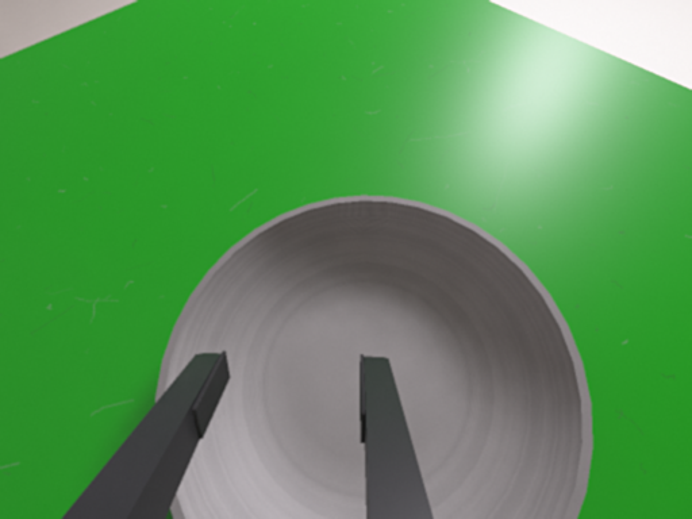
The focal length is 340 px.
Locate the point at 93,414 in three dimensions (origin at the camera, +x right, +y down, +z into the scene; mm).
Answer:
(-108, 66, 147)

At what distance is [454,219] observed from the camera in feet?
0.488

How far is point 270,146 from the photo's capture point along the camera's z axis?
0.216 m

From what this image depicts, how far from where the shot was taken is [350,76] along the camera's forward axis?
0.802ft

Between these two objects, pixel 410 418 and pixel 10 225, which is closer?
pixel 410 418

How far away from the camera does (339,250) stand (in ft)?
0.537

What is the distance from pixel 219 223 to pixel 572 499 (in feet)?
0.611

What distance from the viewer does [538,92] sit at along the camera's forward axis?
224 mm

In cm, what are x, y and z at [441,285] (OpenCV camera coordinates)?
(4.3, 1.2, 15.5)

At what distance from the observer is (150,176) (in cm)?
21.1

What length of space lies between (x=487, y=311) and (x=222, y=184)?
160mm

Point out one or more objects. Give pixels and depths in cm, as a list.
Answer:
- bowl (442,348): 14.7 cm

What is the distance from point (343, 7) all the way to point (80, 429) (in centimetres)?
33.6

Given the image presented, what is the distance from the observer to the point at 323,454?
0.131m

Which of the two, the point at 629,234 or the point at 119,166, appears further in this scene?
the point at 119,166

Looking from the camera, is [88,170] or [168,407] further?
[88,170]

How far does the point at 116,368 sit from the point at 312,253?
0.336ft

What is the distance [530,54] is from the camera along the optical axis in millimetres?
243
